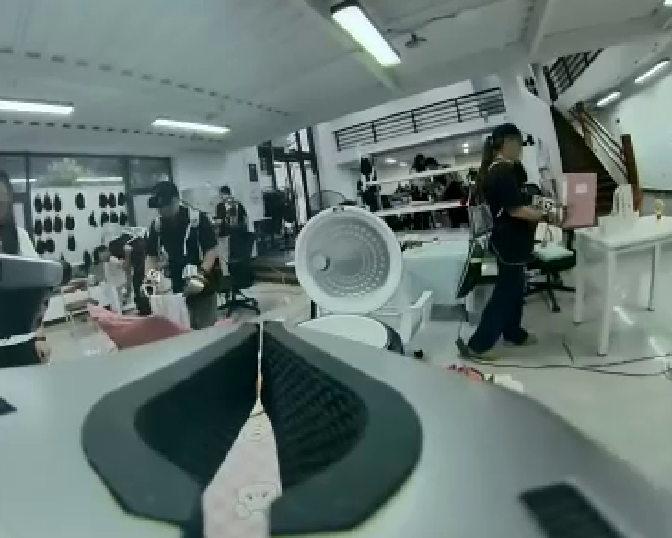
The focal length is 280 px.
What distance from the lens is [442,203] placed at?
136.97 inches

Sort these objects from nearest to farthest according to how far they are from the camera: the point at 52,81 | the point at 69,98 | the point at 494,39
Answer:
the point at 52,81 → the point at 69,98 → the point at 494,39

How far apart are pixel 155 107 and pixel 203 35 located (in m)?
1.741

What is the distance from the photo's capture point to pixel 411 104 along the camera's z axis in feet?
12.975

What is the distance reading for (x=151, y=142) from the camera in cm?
372.0

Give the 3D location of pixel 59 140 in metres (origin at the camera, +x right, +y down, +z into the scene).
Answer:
(-4.042, -1.663, 2.508)

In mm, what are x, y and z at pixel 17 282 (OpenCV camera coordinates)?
(-266, 35, 149)

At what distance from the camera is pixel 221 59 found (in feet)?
6.896

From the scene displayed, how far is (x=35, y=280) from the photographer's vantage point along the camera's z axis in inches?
6.26

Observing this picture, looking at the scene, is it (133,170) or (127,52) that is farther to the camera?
(133,170)

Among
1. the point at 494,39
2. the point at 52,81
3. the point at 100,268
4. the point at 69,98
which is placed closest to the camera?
the point at 52,81

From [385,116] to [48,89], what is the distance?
4.734 metres

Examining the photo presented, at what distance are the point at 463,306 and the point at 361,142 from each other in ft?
9.634

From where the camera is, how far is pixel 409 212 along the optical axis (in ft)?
13.249

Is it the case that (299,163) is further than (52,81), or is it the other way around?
(299,163)

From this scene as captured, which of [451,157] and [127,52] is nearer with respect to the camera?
[127,52]

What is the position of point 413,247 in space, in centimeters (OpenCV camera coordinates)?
(78.3, -19.6, 288.5)

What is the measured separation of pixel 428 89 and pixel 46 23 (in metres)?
4.405

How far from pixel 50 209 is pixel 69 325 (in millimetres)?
1751

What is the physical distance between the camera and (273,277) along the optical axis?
182.90 inches

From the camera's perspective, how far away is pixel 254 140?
4098 millimetres

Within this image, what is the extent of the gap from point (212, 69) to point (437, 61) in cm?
291.7

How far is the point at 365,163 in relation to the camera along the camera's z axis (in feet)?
11.848
